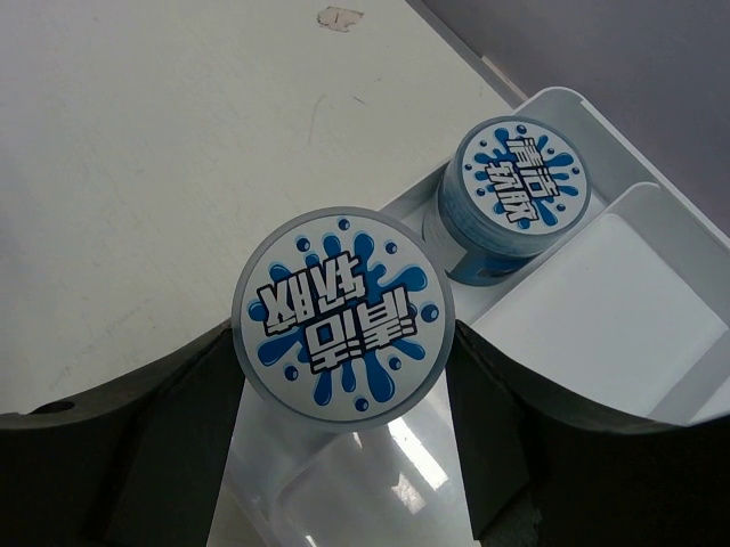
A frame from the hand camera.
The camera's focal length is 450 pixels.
depth of point (373, 165)
Measure in meters. -> 0.277
Tell me the distance from the camera to the blue-and-white tape roll at (345, 317). Measure in meters. -> 0.124
Judge whether the white tray at (616, 308) lies more than 0.1 m away from the camera. (Y/N) -> Y
Okay, point (140, 246) versus point (162, 405): which one's closer to the camera? -> point (162, 405)
what depth is point (684, 104) at
Measure in meters. -> 0.237
Camera distance of point (363, 507) (meters)? -> 0.215
